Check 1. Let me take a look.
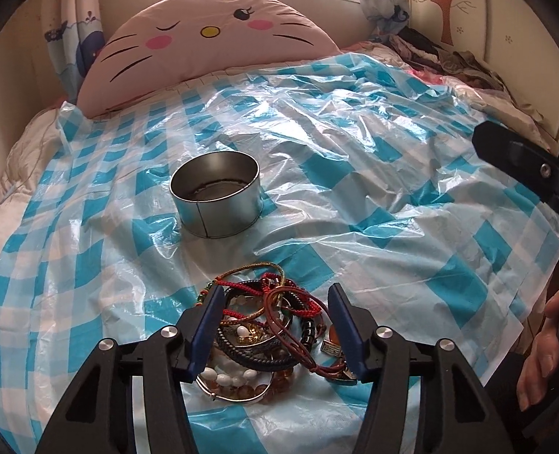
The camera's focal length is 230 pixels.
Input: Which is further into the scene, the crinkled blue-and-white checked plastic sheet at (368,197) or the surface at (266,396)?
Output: crinkled blue-and-white checked plastic sheet at (368,197)
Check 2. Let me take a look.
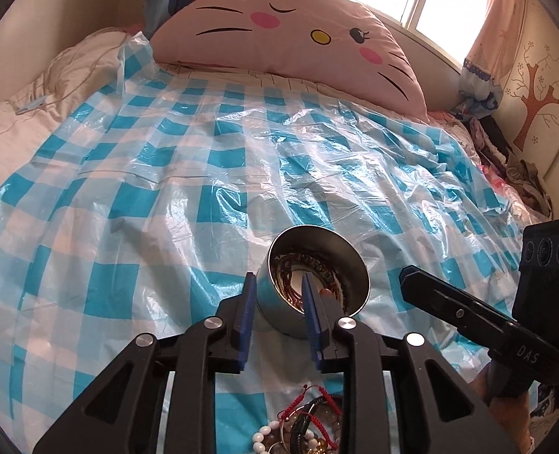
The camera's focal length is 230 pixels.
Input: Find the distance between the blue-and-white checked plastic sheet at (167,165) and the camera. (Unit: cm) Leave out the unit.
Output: 28.4
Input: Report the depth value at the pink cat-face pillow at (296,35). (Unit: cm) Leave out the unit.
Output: 56.1
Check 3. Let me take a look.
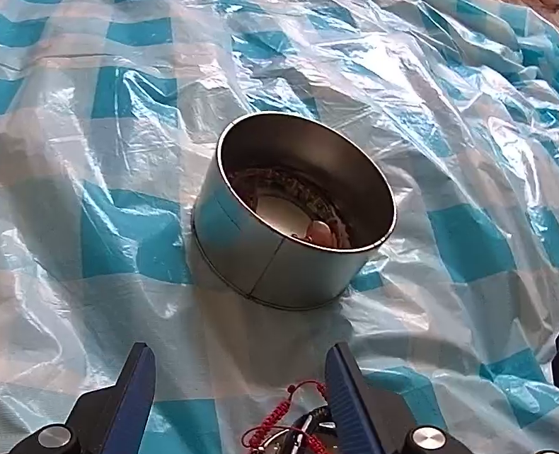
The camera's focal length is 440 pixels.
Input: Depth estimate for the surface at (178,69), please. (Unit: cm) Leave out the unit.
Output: 30.0
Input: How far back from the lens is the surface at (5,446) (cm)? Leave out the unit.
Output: 11.5
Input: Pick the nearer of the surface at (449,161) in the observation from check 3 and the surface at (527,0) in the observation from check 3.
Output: surface at (449,161) in the observation from check 3
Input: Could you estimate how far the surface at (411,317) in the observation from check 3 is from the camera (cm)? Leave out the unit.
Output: 23.6
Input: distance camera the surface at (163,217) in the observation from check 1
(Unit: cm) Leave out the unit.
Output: 24.4
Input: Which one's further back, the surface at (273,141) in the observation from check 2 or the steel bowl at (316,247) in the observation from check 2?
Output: surface at (273,141) in the observation from check 2
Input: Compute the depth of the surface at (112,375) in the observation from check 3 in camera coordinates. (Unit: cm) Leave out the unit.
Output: 16.1
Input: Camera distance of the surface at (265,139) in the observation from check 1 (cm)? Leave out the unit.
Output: 32.9
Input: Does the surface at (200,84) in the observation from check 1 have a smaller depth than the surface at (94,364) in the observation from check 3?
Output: No
